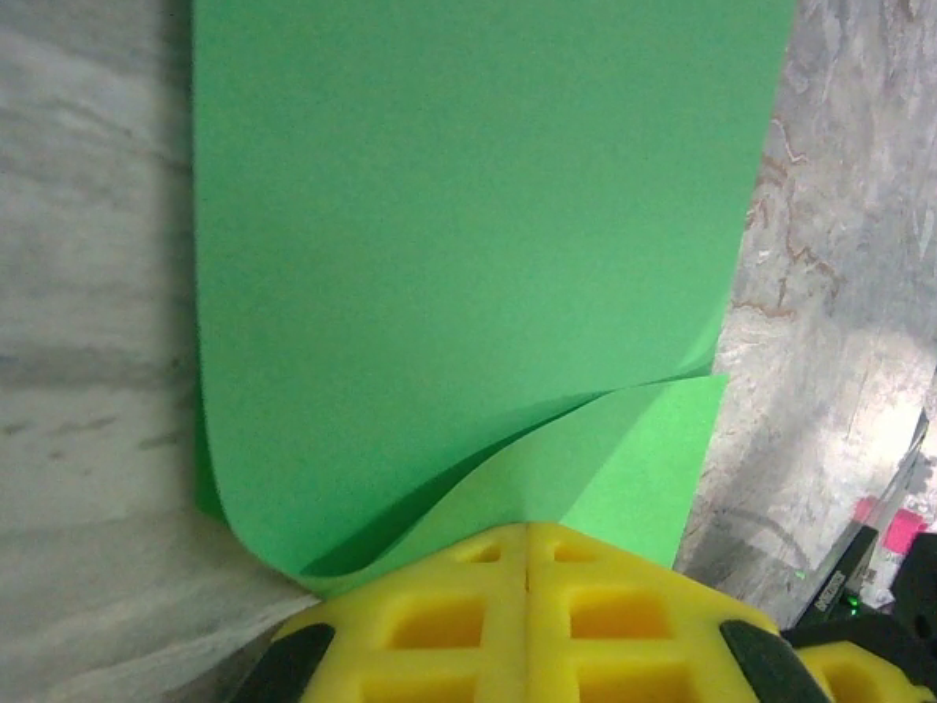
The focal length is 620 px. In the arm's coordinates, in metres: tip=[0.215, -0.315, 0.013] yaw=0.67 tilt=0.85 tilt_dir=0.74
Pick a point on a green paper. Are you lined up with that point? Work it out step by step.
Green paper: pixel (477, 158)
Where the gripper would land, going straight down: (512, 553)
Gap right in the image ≈ -0.006 m
Gap up in the image ≈ 0.058 m
Image right, in the arm's axes = (cos(yaw), sin(yaw)) = (cos(0.67), sin(0.67)) = (0.784, 0.621)
Image up, in the arm's axes = (-sin(yaw), cos(yaw)) = (-0.621, 0.784)
Move = gap right × image right + gap up × image up = -0.006 × (0.784, 0.621) + 0.058 × (-0.621, 0.784) = (-0.041, 0.042) m
Goal = tip + move = (0.215, -0.315) + (-0.041, 0.042) = (0.174, -0.273) m
Distance to move = √((-0.041)² + 0.042²) = 0.059 m
Lined up (within 0.02 m)? 0.059 ≥ 0.02, so no
